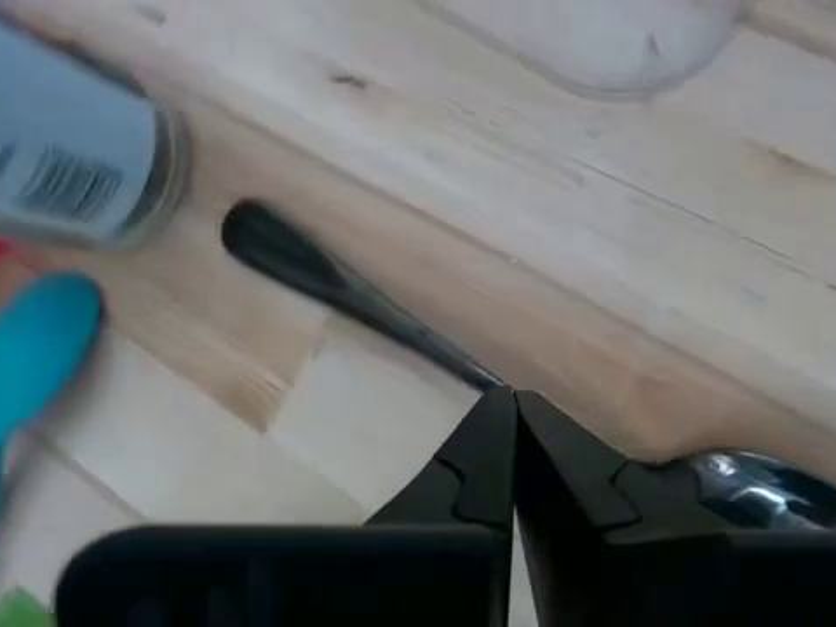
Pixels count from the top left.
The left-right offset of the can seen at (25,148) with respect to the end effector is 10.9 cm to the left.
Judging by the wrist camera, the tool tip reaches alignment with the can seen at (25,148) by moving up.
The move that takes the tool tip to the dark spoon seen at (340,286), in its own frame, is 4.5 cm to the left, 0.7 cm up and 5.8 cm forward.
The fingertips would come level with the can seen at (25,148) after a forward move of 3.6 cm.
